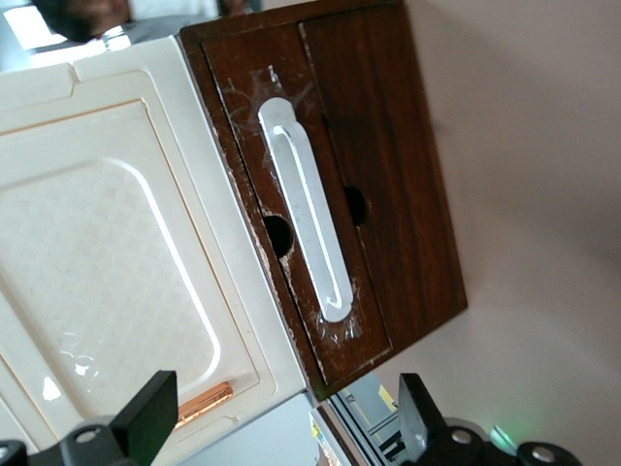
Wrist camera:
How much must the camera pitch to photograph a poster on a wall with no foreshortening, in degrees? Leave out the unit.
18

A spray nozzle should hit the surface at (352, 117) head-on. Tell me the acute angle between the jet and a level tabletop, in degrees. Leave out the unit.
1

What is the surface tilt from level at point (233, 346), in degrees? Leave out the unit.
89

